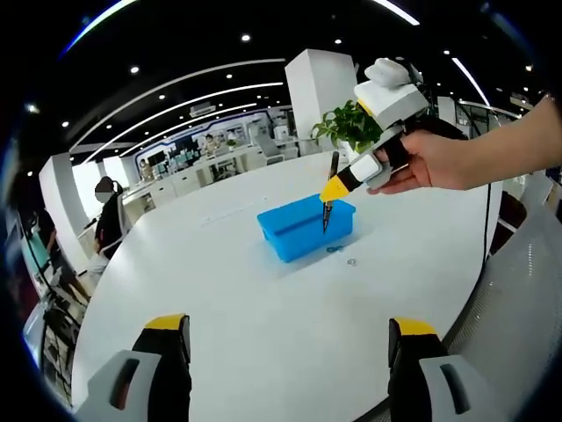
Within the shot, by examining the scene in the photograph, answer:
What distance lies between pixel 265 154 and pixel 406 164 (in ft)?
7.447

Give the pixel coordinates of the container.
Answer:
(299, 230)

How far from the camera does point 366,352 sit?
160 millimetres

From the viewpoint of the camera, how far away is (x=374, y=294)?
0.227m

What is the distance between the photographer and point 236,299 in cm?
26.7

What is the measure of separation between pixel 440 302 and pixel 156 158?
5381 mm

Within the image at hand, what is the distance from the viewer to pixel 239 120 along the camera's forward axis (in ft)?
15.625

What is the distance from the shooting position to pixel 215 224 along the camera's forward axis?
1.694ft

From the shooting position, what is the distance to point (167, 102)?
2.884 metres

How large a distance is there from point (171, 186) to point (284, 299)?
8.382ft

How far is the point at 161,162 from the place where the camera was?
12.305 ft

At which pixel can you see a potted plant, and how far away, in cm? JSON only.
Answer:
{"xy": [351, 127], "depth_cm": 62.2}

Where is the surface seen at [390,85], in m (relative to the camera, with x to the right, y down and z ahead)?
(0.101, -0.142, 0.126)

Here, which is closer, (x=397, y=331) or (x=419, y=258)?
(x=397, y=331)

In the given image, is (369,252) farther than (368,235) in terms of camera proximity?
No

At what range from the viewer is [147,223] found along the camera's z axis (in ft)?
2.266

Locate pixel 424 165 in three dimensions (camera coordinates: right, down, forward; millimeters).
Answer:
(157, -72, 167)

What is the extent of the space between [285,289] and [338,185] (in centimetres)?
16.7

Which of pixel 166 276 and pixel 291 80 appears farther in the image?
pixel 291 80
